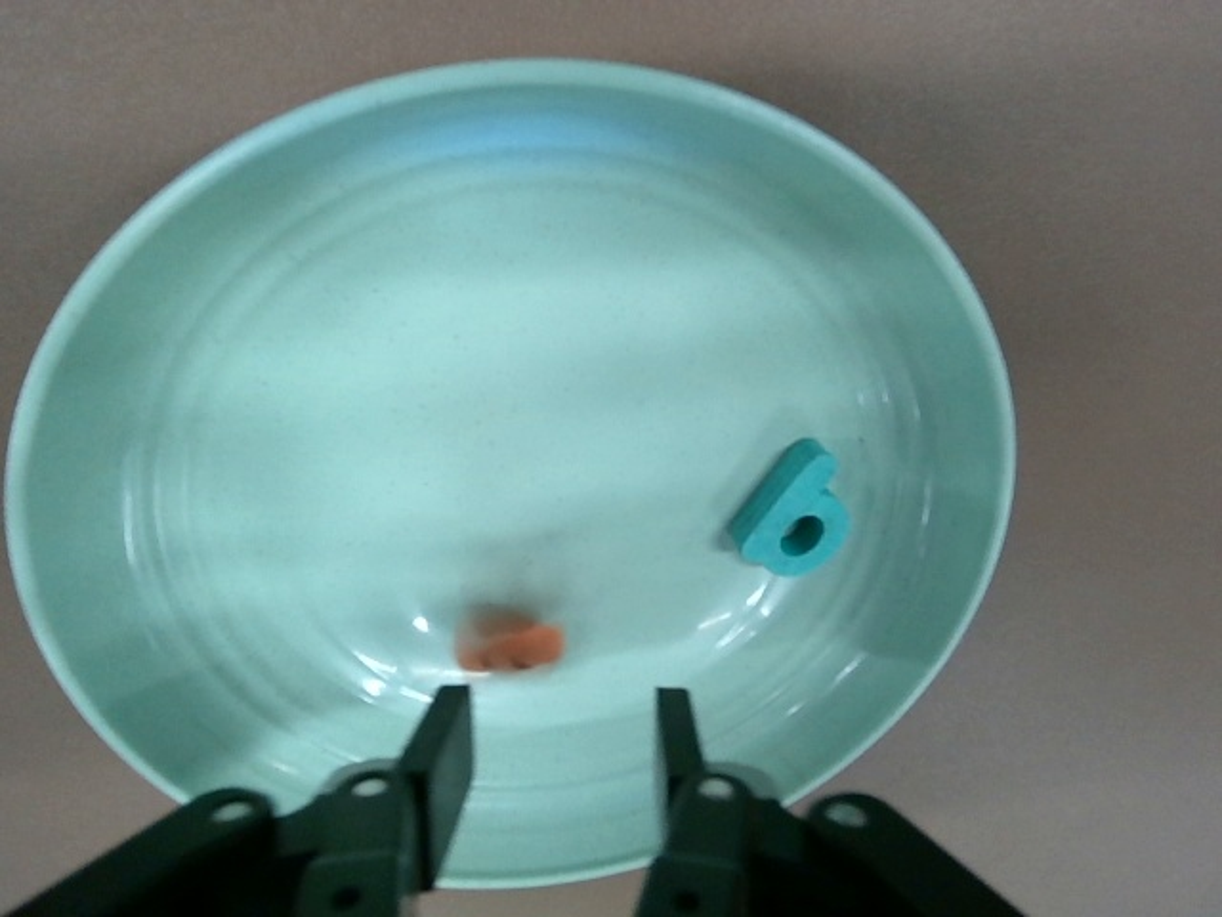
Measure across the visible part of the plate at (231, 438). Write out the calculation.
True size ≈ 18.7 cm
Opposite edges: (59, 314), (970, 616)
Apparent size = √((970 - 59)² + (616 - 314)²) = 960 px
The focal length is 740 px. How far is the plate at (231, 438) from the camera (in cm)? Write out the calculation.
Depth = focal length · true size / apparent size = 740 · 18.7 / 960 = 14.4 cm
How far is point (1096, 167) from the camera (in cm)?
15.2
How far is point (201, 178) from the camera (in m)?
0.10
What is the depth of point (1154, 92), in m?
0.15
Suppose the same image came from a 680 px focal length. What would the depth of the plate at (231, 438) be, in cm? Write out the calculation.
Depth = focal length · true size / apparent size = 680 · 18.7 / 960 = 13.2 cm
